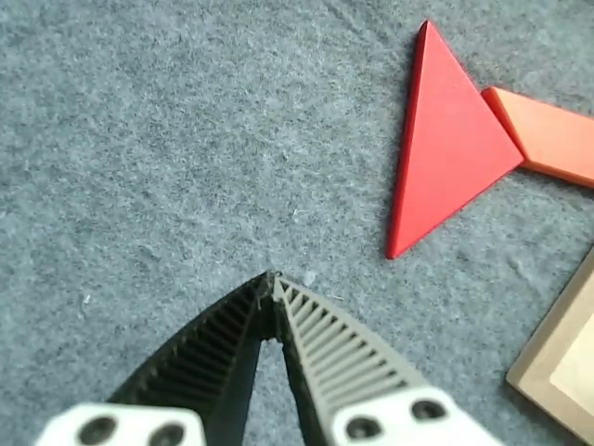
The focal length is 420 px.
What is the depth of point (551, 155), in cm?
16.7
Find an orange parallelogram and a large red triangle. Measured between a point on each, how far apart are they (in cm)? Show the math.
Orange parallelogram: pixel (551, 135), depth ≈ 16.8 cm
Large red triangle: pixel (445, 148), depth ≈ 16.3 cm
Gap in the image plane ≈ 4.4 cm
Depth gap = 16.8 - 16.3 = 0.5 cm
Straight-line distance = sqrt(gap in the image plane^2 + depth gap^2) = sqrt(4.4^2 + 0.5^2) = 4.4 cm
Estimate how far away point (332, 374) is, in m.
0.09
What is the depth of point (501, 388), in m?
0.17
